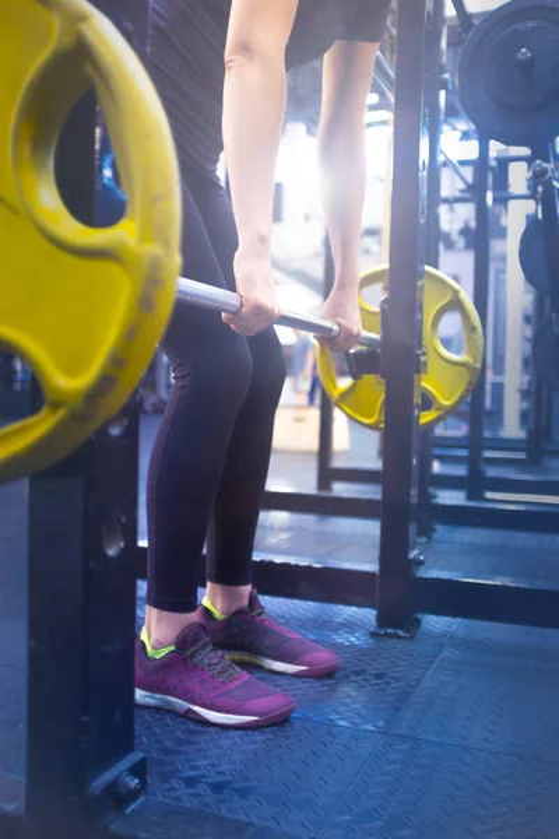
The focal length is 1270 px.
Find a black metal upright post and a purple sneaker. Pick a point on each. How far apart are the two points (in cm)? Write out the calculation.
Black metal upright post: at (484, 316), depth ≈ 367.2 cm
Purple sneaker: at (206, 685), depth ≈ 195.6 cm
Difference across the image ≈ 100.0 cm
Depth difference = 367.2 − 195.6 = 171.6 cm
Total distance = √(difference across the image² + depth difference²) = √(100.0² + 171.6²) = 198.6 cm
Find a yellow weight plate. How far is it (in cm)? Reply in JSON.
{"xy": [438, 360], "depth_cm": 309.3}
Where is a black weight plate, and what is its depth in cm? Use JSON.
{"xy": [534, 256], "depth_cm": 367.4}
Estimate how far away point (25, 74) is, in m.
1.448
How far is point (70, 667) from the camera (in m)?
1.603
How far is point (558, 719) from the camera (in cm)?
198.6
